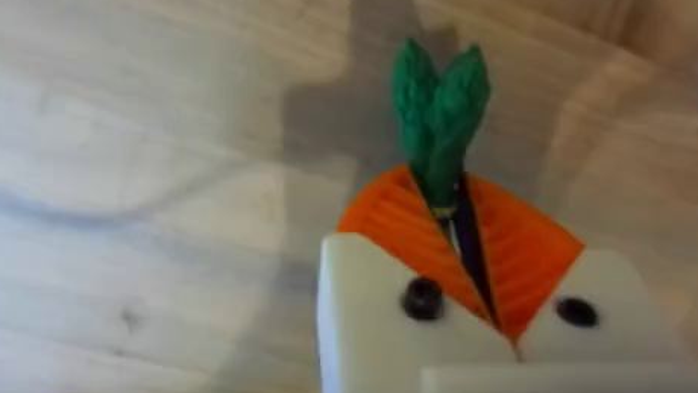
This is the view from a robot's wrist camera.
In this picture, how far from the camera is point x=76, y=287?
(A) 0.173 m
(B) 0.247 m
(B)
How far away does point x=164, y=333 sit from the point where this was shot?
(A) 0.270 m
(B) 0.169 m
(A)
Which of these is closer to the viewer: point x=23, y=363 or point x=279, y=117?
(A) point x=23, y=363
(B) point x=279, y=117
(B)
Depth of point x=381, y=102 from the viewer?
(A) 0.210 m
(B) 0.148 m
(A)
